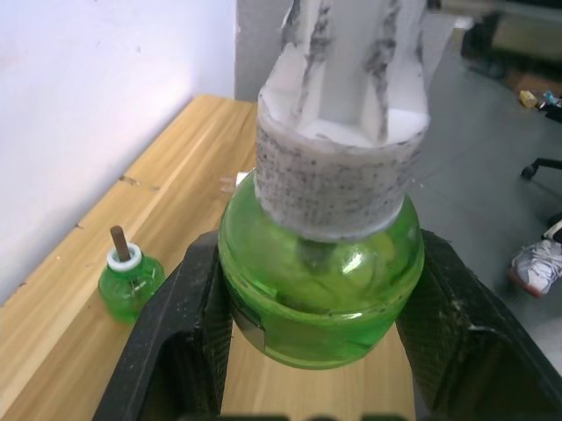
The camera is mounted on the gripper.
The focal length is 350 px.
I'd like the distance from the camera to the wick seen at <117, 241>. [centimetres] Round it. About 23 centimetres
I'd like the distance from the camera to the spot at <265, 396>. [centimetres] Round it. About 21 centimetres
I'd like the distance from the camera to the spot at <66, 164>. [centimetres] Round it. About 30 centimetres
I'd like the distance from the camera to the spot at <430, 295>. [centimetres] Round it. About 7 centimetres
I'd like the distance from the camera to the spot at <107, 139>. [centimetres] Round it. About 35 centimetres
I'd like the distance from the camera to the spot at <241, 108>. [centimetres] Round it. About 51 centimetres
